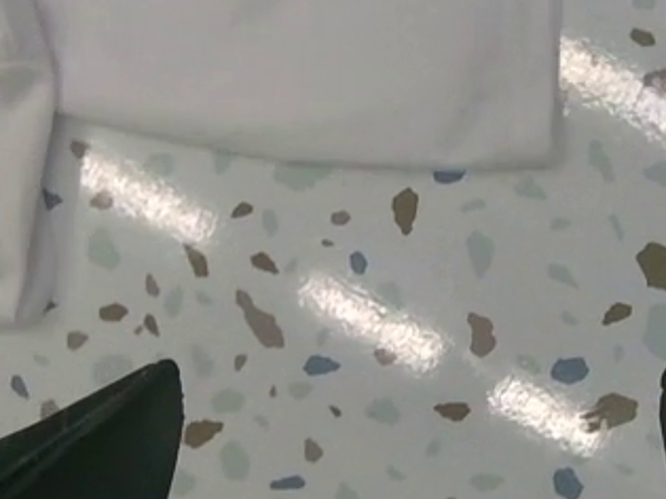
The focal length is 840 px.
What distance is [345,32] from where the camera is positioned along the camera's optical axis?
0.36m

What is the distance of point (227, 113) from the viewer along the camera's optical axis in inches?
14.57

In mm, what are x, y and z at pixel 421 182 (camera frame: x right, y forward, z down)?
(38, 355, -28)

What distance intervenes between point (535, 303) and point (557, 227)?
0.110 feet

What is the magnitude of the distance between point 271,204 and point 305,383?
0.08 meters

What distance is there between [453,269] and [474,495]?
0.10 m

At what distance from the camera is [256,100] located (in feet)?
1.20

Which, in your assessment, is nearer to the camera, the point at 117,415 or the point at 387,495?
the point at 117,415

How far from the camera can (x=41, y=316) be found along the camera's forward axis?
39.9 cm

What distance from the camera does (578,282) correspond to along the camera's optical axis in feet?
1.13

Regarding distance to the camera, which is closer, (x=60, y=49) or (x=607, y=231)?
(x=607, y=231)

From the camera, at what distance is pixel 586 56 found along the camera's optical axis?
33.5 cm

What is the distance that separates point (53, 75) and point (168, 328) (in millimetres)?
123

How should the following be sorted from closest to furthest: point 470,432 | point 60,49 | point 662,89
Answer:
point 662,89 → point 470,432 → point 60,49

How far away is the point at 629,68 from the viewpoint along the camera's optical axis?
0.33 meters

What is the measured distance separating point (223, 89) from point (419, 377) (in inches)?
5.95

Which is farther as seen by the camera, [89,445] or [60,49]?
[60,49]

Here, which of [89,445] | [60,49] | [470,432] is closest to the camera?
[89,445]

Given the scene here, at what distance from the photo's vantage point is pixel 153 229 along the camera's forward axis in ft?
1.26

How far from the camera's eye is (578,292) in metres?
0.34

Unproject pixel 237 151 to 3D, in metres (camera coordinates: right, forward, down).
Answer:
(-0.040, 0.371, -0.042)

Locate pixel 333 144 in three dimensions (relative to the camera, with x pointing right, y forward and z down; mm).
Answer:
(1, 361, -45)

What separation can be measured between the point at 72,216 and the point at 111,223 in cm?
1.8
